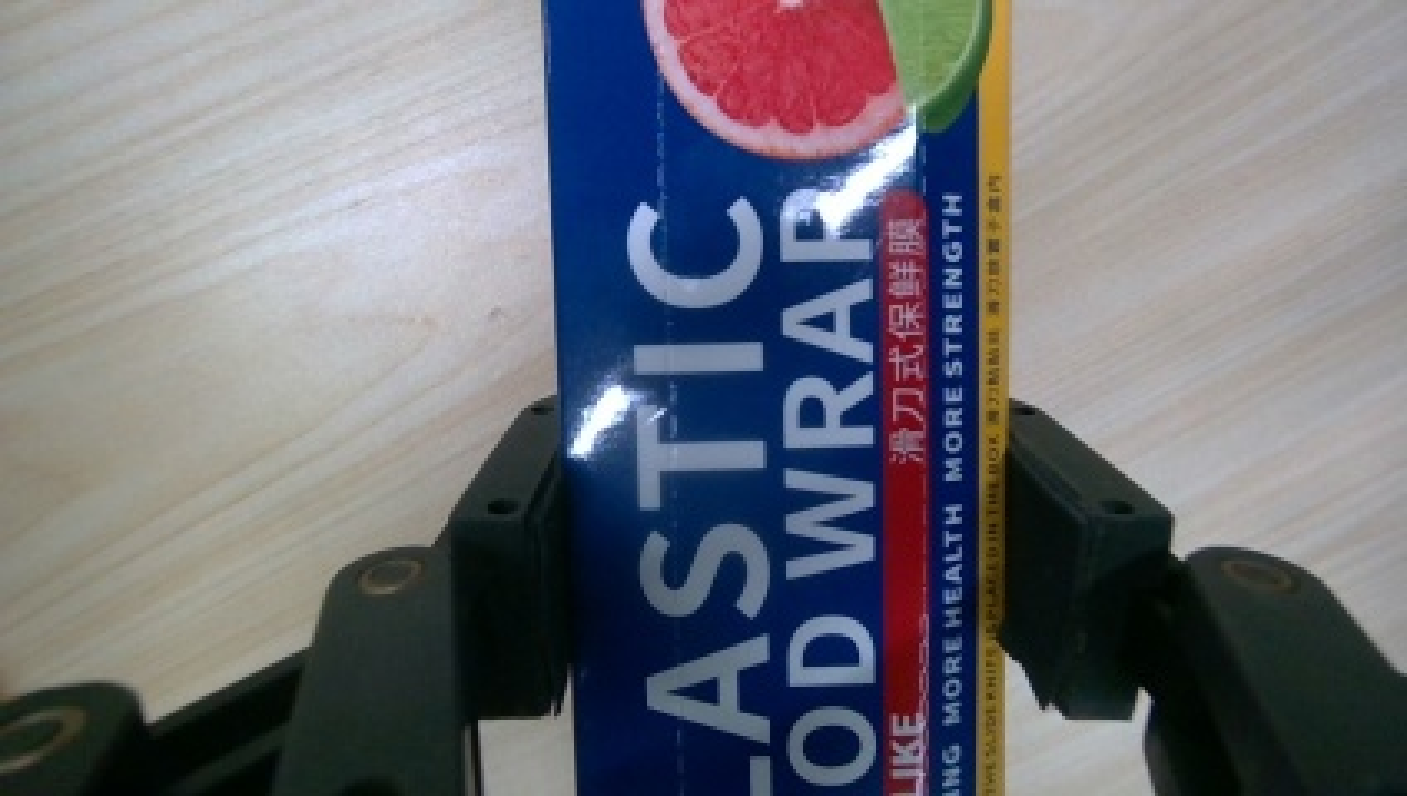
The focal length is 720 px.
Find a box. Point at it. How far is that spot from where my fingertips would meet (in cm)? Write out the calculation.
Where the fingertips would meet: pixel (765, 446), depth: about 11.4 cm
Box: pixel (778, 131), depth: about 7.9 cm
Forward = object depth - fingertip depth = 7.9 - 11.4 = -3.5 cm
Right of the fingertips: about -0.1 cm
Down from the fingertips: about -3.7 cm
Total distance = sqrt(forward^2 + right^2 + down^2) = sqrt((-3.5)^2 + (-0.1)^2 + (-3.7)^2) = 5.1 cm
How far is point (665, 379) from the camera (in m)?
0.08
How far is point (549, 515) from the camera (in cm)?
7.5
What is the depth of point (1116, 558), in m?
0.07
